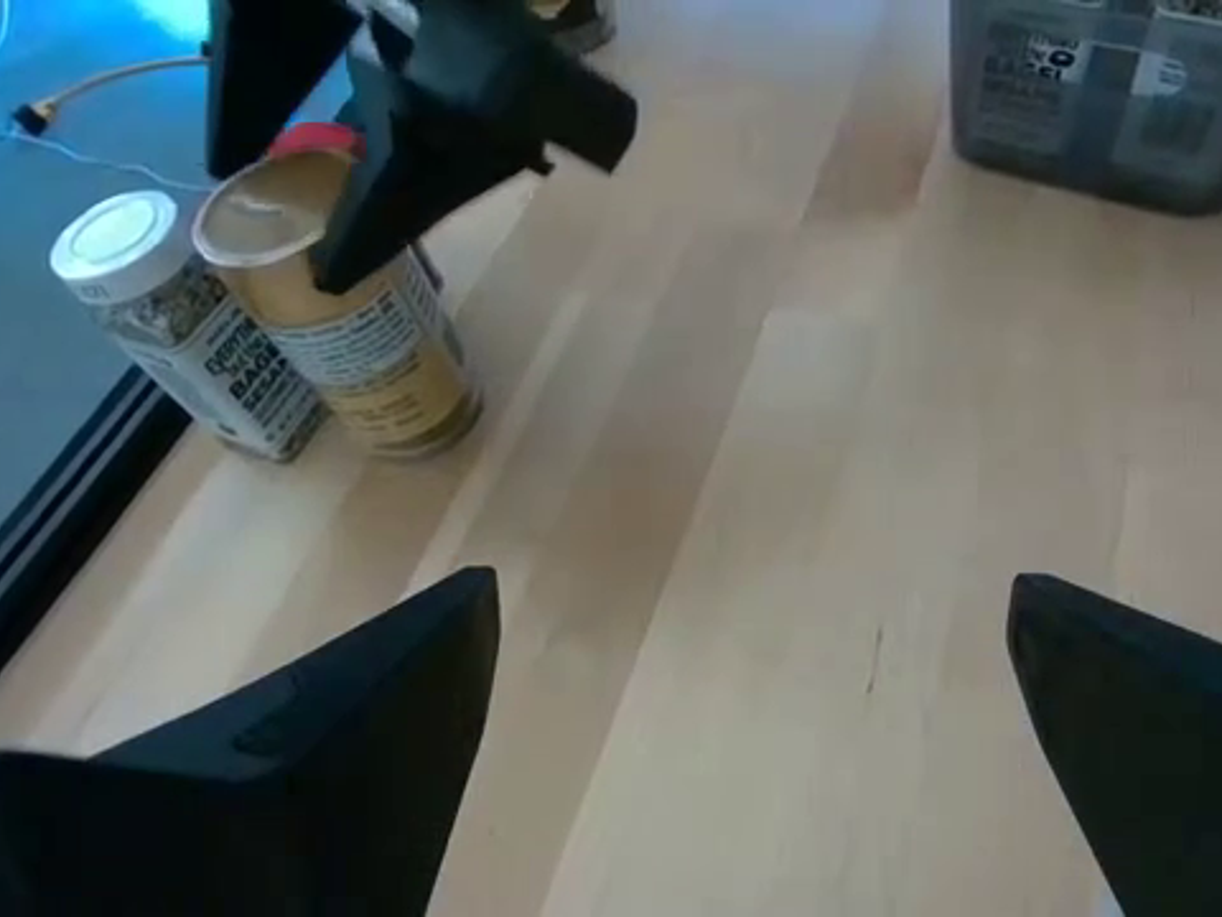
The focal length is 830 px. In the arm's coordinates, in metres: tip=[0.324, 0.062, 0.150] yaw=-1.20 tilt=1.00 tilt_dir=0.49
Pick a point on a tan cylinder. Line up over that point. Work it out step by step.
Tan cylinder: at (365, 340)
Going straight down, the gripper lands at: (795, 858)
Gap right in the picture ~ -0.127 m
Gap up in the picture ~ 0.153 m
Picture right, in the arm's axes = (cos(yaw), sin(yaw)) = (cos(-1.20), sin(-1.20)) = (0.362, -0.932)
Picture up, in the arm's axes = (-sin(yaw), cos(yaw)) = (0.932, 0.362)
Move = gap right * picture right + gap up * picture up = -0.127 * (0.362, -0.932) + 0.153 * (0.932, 0.362) = (0.097, 0.174) m
Target = tip + move = (0.324, 0.062) + (0.097, 0.174) = (0.421, 0.236) m
Distance to move = sqrt(0.097**2 + 0.174**2) = 0.199 m
Lined up to begin with (within 0.02 m)? 0.199 >= 0.02, so no
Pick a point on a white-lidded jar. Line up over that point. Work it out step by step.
White-lidded jar: at (128, 266)
Going straight down, the gripper lands at: (795, 858)
Gap right in the picture ~ -0.197 m
Gap up in the picture ~ 0.164 m
Picture right, in the arm's axes = (cos(yaw), sin(yaw)) = (cos(-1.20), sin(-1.20)) = (0.362, -0.932)
Picture up, in the arm's axes = (-sin(yaw), cos(yaw)) = (0.932, 0.362)
Move = gap right * picture right + gap up * picture up = -0.197 * (0.362, -0.932) + 0.164 * (0.932, 0.362) = (0.082, 0.243) m
Target = tip + move = (0.324, 0.062) + (0.082, 0.243) = (0.406, 0.305) m
Distance to move = sqrt(0.082**2 + 0.243**2) = 0.256 m
Lined up to begin with (within 0.02 m)? 0.256 >= 0.02, so no
